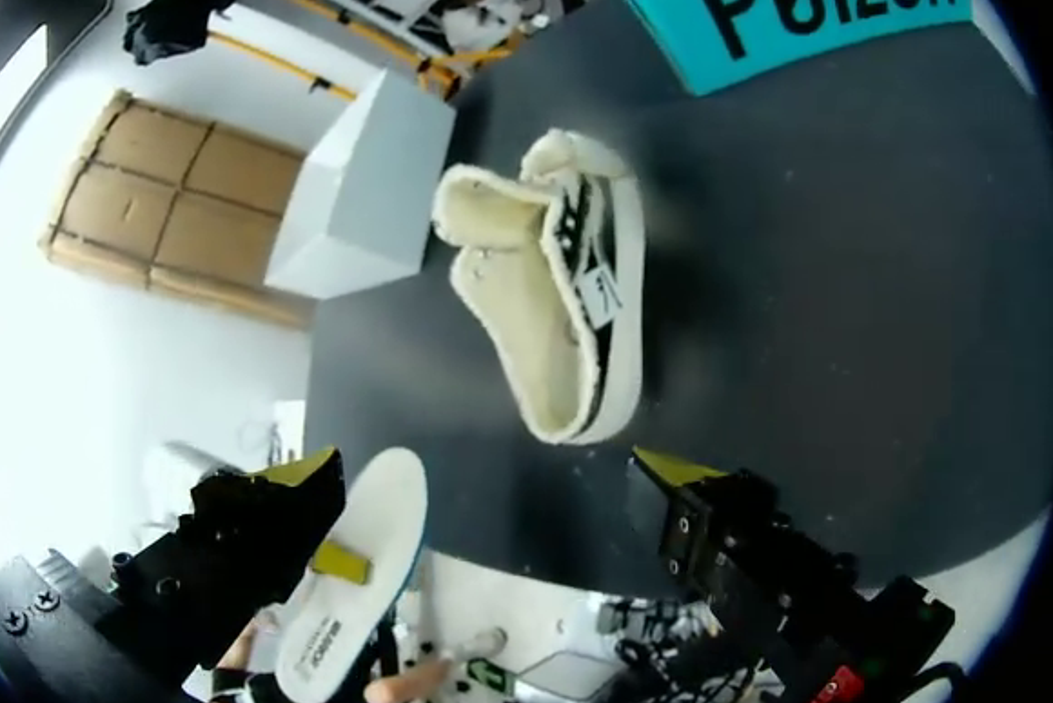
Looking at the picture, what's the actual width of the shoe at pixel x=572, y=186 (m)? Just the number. 0.125
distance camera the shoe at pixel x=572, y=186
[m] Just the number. 0.245
